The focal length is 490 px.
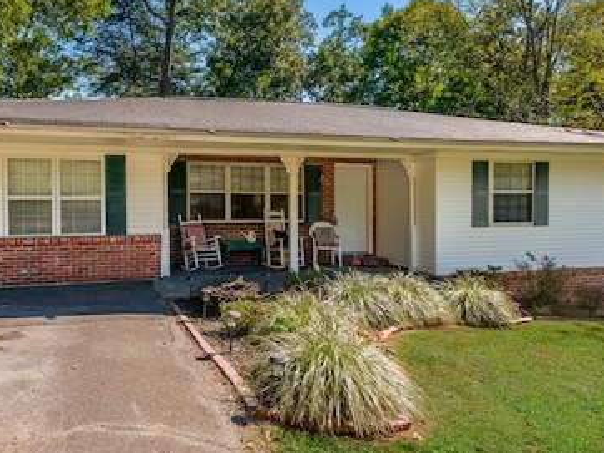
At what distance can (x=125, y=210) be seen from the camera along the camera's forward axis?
8.23 meters

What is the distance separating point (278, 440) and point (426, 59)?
79.7 ft

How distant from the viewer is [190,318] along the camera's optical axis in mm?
6318

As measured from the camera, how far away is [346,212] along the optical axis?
11.5 meters

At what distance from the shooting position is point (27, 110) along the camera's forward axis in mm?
7186

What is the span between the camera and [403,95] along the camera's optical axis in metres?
25.1

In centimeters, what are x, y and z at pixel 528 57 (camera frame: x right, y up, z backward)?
(954, 726, -2157)

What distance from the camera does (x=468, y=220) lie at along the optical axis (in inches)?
382

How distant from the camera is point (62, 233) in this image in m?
7.88

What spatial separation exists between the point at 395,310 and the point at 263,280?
7.96ft

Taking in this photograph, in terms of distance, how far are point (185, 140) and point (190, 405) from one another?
5.24m

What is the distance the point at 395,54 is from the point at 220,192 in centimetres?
1812

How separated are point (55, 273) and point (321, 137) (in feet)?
16.2

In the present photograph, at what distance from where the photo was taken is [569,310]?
9.38 meters

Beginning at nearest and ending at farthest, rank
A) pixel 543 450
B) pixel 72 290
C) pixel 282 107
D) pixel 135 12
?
1. pixel 543 450
2. pixel 72 290
3. pixel 282 107
4. pixel 135 12

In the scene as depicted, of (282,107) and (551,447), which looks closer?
(551,447)

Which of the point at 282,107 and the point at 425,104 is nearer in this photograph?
the point at 282,107

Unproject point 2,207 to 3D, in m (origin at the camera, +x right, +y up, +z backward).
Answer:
(-4.88, 0.32, -7.49)

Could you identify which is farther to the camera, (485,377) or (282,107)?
(282,107)

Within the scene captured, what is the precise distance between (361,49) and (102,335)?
23.6 m

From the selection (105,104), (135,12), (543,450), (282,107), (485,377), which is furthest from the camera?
(135,12)

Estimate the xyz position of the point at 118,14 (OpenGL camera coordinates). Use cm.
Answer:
(-830, 960, -2097)

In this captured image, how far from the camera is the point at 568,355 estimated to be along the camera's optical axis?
6.09m
